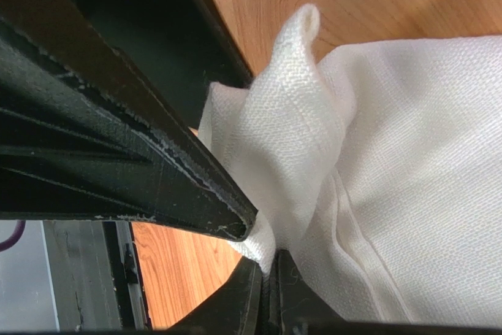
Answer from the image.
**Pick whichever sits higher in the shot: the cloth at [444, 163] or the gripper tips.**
the cloth at [444, 163]

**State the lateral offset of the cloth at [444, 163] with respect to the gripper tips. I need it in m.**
0.053 m right

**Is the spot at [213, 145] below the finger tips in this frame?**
no

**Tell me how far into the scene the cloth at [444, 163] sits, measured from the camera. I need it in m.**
0.115 m

